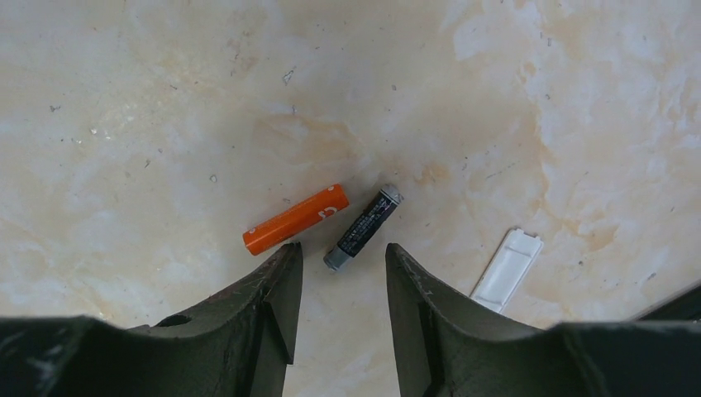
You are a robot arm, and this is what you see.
Prompt: Along the direction of approach, how far does the orange-red battery at pixel (327, 202) lie ahead of the tips in cm? No need to be exact. Answer in JSON.
Response: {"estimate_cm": 1}

Prompt: For the dark battery at pixel (388, 198), what's the left/right correction for the gripper in cm? No need to be exact. Answer in JSON. Use signs: + is left.
Response: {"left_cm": -2}

Prompt: Looking at this photo, what's the depth of the dark battery at pixel (388, 198) in cm? No need to be exact. Answer in JSON.
Response: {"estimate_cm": 14}

